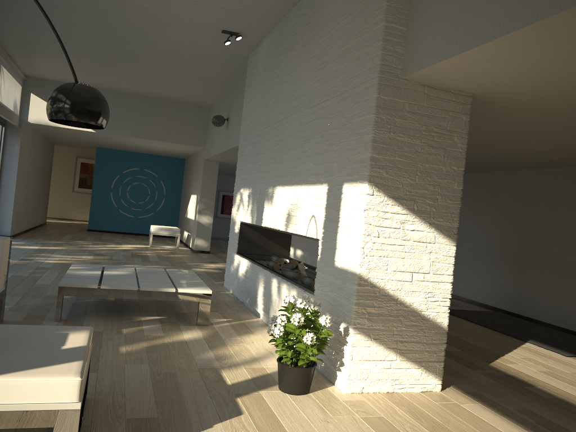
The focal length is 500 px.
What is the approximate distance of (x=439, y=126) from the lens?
10.4ft

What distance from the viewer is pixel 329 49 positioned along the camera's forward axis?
386 cm

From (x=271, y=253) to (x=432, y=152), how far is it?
3.38m

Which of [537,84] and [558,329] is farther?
[558,329]

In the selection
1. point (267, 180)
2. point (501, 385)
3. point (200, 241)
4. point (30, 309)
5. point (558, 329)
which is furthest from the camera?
point (200, 241)

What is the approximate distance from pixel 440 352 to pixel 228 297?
3042 millimetres

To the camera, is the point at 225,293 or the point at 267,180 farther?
the point at 225,293

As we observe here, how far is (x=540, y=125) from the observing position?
13.0ft

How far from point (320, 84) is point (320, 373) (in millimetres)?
2174

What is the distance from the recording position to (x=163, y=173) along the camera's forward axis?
13482 mm

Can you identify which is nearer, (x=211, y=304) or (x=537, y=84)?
(x=537, y=84)

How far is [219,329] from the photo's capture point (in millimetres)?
4246

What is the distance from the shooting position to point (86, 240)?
10.5 meters

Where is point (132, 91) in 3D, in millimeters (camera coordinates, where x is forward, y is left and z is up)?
(9646, 3008, 2285)

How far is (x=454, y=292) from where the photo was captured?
772 centimetres

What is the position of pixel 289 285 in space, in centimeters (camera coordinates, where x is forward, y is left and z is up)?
(414, -2, -63)

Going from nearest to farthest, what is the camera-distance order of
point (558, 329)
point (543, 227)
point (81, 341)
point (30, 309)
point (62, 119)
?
1. point (81, 341)
2. point (62, 119)
3. point (30, 309)
4. point (558, 329)
5. point (543, 227)

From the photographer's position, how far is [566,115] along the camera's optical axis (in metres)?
3.56

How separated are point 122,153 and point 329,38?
1039 centimetres

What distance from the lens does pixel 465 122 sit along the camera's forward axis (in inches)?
127

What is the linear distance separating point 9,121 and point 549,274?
28.2ft

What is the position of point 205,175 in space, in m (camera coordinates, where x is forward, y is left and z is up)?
(10.41, 1.72, 0.71)

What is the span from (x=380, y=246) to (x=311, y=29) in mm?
2185
